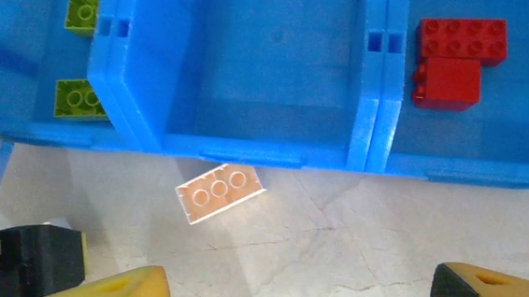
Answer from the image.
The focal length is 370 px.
> Left or right: which direction should I push the lime green lego at (81, 10) to close its gap with the photo's centre line?
Right
> Setting something down next to the lime green lego at (81, 10) but not between the lime green lego at (81, 10) and the small red lego at (445, 37), which side of the lime green lego at (81, 10) should it go, left or right?
Left
> If the robot was trying to centre the small red lego at (445, 37), did its aim overshoot to the left?
Yes
